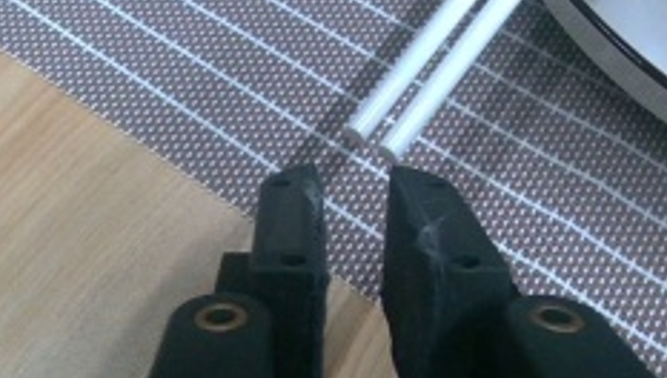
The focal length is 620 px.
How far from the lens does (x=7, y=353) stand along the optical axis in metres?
0.121

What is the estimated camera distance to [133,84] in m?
0.148

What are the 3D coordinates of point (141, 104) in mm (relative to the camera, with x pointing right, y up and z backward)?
(-46, 20, -146)

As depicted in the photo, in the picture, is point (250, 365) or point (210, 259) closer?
point (250, 365)

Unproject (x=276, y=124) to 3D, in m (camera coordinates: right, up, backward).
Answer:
(-0.014, 0.015, -0.145)

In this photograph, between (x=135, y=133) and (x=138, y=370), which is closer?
(x=138, y=370)

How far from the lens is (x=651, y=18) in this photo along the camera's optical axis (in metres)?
0.151

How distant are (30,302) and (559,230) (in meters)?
0.113

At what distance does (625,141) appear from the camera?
14.7 cm

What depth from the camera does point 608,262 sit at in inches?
5.31

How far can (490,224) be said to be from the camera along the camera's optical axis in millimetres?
137

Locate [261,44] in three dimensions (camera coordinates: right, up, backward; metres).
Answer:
(-0.018, 0.036, -0.154)

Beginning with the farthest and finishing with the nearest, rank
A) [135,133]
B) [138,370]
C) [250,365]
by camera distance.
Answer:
[135,133] → [138,370] → [250,365]

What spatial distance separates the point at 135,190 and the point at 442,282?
0.083m

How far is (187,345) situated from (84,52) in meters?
0.109

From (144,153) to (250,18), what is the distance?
4.4 cm

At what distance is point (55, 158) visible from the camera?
13.9cm

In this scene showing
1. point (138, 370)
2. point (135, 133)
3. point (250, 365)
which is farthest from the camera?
point (135, 133)

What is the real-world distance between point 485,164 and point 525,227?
0.017m

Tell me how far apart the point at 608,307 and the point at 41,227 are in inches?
4.78

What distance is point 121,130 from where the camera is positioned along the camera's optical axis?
5.62 inches

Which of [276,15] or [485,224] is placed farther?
[276,15]

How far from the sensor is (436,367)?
0.260 feet
